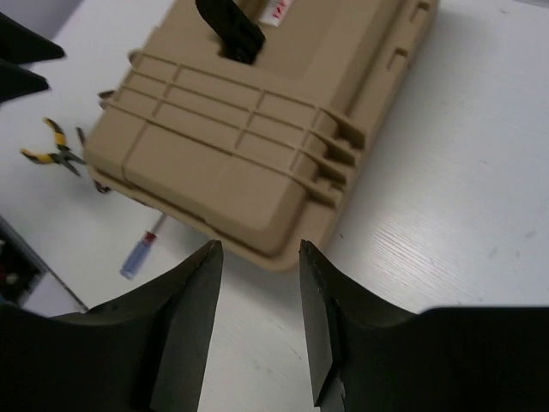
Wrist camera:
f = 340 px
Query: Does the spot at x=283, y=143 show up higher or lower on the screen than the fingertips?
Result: Higher.
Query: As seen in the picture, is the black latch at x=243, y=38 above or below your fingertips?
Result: Above.
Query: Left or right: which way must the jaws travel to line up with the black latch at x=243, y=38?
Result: Left.
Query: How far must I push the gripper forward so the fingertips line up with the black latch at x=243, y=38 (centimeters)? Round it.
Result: About 20 centimeters.
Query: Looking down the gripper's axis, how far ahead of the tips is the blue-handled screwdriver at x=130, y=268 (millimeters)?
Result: About 164 millimeters.
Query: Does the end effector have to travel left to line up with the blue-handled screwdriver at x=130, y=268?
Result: Yep.
